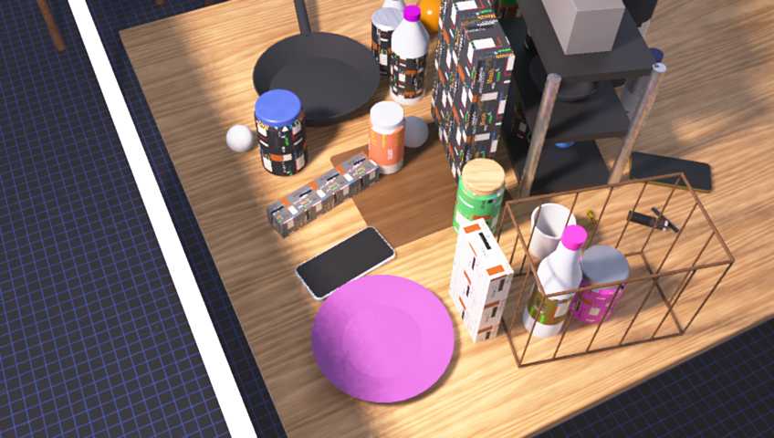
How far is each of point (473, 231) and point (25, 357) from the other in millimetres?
1337

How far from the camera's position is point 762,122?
4.696ft

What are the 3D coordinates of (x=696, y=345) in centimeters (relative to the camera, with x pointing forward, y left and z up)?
(114.7, -47.0, -19.2)

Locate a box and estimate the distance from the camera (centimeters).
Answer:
(322, 194), 125.5 centimeters

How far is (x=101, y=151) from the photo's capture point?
2260 mm

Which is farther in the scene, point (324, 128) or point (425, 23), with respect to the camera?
point (425, 23)

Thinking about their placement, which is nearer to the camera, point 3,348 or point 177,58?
point 177,58

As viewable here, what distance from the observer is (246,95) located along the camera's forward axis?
144.7cm

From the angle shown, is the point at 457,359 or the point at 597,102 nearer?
the point at 457,359

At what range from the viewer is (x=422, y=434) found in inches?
41.53

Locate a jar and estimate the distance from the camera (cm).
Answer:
(387, 136), 125.1 cm

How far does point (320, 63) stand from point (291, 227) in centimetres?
41.4

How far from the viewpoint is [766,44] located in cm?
156.7

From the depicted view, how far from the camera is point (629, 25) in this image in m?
1.17

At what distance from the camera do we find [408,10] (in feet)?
4.28

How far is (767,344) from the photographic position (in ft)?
6.30

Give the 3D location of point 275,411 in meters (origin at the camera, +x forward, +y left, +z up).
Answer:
(1.788, 0.264, -0.455)

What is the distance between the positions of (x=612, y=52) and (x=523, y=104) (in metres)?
0.17

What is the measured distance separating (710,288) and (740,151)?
32.2 cm
